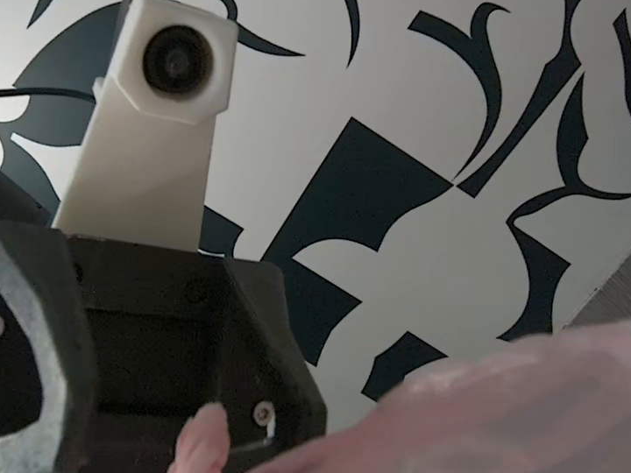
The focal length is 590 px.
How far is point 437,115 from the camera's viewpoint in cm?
63.0

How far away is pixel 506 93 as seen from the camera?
625 mm

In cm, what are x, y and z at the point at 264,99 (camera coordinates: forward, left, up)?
(61.2, 5.8, 13.6)

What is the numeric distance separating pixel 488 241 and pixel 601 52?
0.213 metres

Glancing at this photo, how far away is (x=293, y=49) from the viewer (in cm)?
59.3

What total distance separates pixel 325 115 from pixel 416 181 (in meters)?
0.123

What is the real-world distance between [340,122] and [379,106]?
0.143ft

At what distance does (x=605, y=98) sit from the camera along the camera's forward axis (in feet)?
2.075

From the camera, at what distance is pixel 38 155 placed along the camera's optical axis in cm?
61.8

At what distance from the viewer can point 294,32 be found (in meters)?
0.587

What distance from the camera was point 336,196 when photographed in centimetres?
65.9

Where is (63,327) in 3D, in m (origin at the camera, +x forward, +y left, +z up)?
(0.118, 0.053, -0.017)

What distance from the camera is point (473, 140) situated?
2.110ft

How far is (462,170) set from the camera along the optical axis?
65.5cm

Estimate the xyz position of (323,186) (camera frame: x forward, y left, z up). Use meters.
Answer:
(0.654, -0.004, 0.054)
